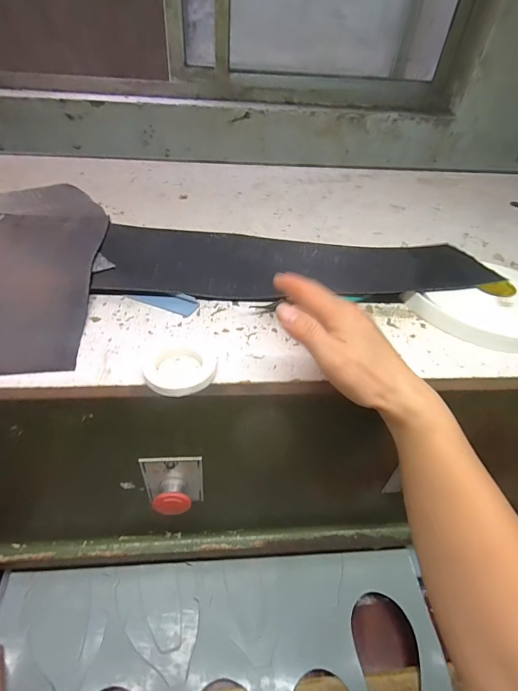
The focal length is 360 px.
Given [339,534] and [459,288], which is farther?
[339,534]

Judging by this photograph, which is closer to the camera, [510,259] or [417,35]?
[510,259]

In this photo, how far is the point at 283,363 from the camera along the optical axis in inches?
12.90

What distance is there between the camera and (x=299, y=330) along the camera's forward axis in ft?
0.85

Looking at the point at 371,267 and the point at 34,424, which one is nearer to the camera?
the point at 34,424

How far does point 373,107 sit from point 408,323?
1487mm

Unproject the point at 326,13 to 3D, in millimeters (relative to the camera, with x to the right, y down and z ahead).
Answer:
(233, -1153, 1343)

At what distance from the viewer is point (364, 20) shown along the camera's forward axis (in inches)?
52.88

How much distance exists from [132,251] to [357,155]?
1.34 meters

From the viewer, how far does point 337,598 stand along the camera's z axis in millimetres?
472

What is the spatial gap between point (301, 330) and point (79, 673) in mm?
471

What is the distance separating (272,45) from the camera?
139.9 centimetres

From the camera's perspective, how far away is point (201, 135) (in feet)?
4.66

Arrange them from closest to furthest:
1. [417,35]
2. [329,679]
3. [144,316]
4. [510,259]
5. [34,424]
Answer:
[34,424] → [144,316] → [329,679] → [510,259] → [417,35]

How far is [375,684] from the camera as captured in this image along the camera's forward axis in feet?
1.36

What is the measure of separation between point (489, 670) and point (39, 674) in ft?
1.51

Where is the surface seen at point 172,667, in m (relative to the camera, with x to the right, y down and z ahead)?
(-0.102, 0.381, 0.406)

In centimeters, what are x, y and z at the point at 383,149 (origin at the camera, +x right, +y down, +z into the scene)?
(47.6, -74.8, 146.3)

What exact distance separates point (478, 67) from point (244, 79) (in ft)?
2.66

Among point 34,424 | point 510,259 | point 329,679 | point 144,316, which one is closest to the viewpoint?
point 34,424

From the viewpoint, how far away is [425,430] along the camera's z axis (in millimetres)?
244

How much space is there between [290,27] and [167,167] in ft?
3.51

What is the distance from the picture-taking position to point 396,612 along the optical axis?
485 millimetres
